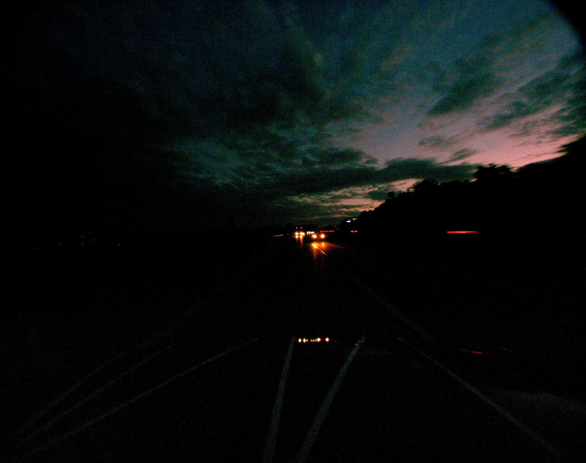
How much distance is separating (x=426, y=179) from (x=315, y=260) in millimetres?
65977

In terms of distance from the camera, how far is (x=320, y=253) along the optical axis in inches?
596

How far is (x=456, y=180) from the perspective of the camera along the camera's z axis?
175 ft

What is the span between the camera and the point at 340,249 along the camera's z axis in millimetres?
17719

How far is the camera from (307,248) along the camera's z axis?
19686 mm

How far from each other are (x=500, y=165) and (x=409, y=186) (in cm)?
2603

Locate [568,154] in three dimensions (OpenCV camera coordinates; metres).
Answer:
(35.00, -10.07, 26.23)

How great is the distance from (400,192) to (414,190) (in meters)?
17.0

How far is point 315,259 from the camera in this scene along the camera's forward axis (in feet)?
39.1

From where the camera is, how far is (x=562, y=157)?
27545mm

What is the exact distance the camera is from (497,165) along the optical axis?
40440 mm

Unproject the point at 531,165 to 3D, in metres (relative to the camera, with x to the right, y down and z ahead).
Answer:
(46.28, -13.30, 40.18)

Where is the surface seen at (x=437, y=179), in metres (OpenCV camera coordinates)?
(41.34, -15.60, 59.33)

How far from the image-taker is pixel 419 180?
62.0m

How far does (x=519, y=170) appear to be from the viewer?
41741 mm
